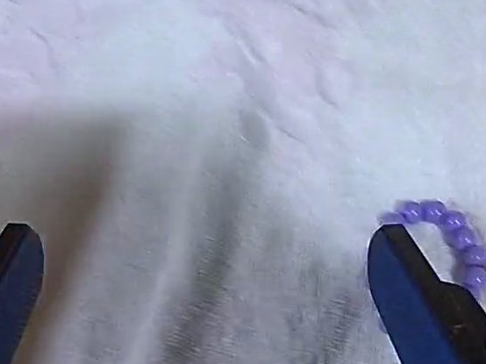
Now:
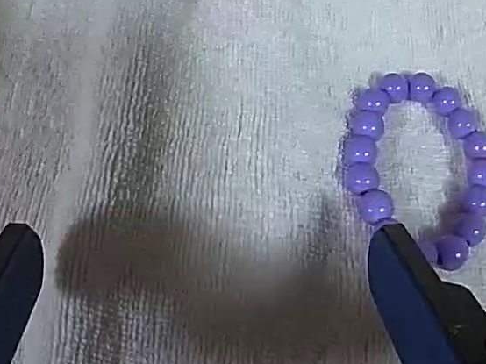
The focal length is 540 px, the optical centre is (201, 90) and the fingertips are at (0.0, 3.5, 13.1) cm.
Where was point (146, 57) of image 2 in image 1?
[224, 188]
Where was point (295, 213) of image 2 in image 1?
[326, 303]
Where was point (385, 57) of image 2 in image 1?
[409, 186]
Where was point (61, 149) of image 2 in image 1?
[161, 251]
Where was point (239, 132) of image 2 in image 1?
[291, 245]
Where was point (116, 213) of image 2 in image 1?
[196, 298]
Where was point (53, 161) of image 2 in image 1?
[155, 260]
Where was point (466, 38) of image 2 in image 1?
[475, 169]
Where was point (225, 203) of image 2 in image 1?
[276, 295]
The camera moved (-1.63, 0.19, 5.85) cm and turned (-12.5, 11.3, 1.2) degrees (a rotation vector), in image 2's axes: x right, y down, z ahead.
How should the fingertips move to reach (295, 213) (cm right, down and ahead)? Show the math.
Match in image 1: (326, 303)
Lens distortion: too large to triangulate
Depth ≈ 13.6 cm
Right of the camera = (x - centre x) × depth / focal length = (295 - 201) × 13.6 / 540 = 2.4 cm
Down from the camera = (y - centre y) × depth / focal length = (213 - 90) × 13.6 / 540 = 3.1 cm
Offset = (right, down, depth) - fingertips = (2.4, 3.1, 13.6) - (0.0, 3.5, 13.1) = (2.4, -0.4, 0.5) cm
If I closed now, would that point be between the fingertips? maybe
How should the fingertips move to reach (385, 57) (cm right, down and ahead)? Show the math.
Match in image 1: (409, 186)
Lens distortion: large, but it mostly cancels out here
Corrected for the turn = (409, 186) rotated by (12.5, -11.3, -1.2) degrees = (292, 62)
Shift in x = 292 - 385 = -93 px
Pixels from centre = 292 - 201 = 91 px
Depth = (focal length × move right - pixels from centre × move ahead) / shift = (540 × (-1.63) - 91 × 5.85) / (-93) = (-880.2 - 532.35) / (-93) = -1412.55 / (-93) = 15.2 cm
Right of the camera ≈ 5.4 cm
Down from the camera ≈ -1.0 cm
Offset = (right, down, depth) - fingertips = (5.4, -1.0, 15.2) - (0.0, 3.5, 13.1) = (5.4, -4.5, 2.1) cm
If I closed now, would that point be between the fingertips? no
